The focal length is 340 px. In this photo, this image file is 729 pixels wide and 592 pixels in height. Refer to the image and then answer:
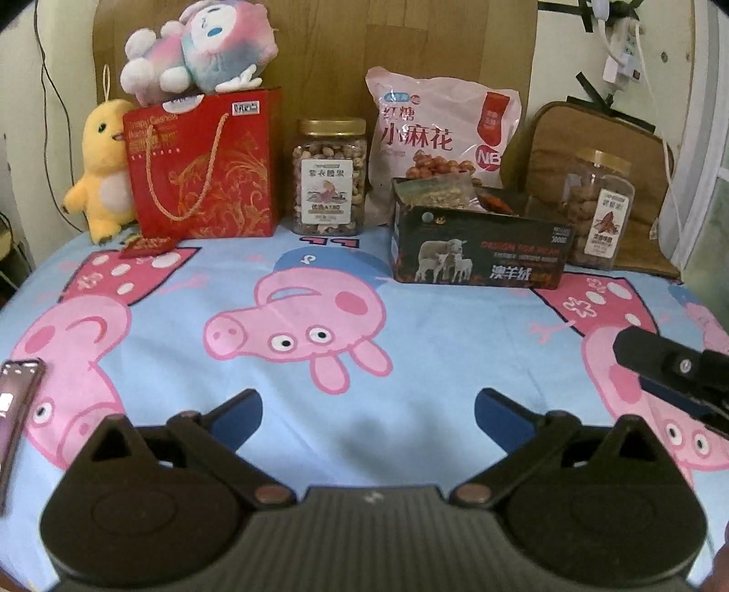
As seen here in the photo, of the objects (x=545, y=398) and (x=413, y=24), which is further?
(x=413, y=24)

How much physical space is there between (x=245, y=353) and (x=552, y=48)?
61.0 cm

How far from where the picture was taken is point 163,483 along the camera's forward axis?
55 mm

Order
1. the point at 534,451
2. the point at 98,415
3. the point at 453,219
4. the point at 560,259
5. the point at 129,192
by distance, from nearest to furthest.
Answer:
the point at 534,451, the point at 98,415, the point at 453,219, the point at 560,259, the point at 129,192

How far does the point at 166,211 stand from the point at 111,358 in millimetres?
220

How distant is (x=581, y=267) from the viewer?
0.417m

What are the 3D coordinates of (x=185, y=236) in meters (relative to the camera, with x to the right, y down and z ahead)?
(-0.259, -0.106, 0.408)

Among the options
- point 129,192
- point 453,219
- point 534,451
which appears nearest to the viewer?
point 534,451

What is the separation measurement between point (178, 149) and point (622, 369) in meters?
0.548

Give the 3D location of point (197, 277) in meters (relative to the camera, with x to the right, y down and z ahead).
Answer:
(-0.189, -0.039, 0.329)

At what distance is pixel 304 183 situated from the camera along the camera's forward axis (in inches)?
15.29

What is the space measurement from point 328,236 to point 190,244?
18.9cm

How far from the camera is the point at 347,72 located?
15.78 inches

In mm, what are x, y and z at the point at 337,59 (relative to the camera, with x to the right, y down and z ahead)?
(-52, -367, 387)

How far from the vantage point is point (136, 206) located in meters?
0.371

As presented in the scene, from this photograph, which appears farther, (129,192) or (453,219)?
(129,192)

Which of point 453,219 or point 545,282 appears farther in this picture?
point 545,282

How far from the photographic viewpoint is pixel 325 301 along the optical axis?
31.1 centimetres

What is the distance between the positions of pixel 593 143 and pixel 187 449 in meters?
0.649

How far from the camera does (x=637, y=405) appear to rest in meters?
0.221

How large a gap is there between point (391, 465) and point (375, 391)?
57 mm

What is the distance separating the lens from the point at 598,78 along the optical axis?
0.376 meters

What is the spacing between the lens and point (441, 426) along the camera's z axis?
0.210 metres
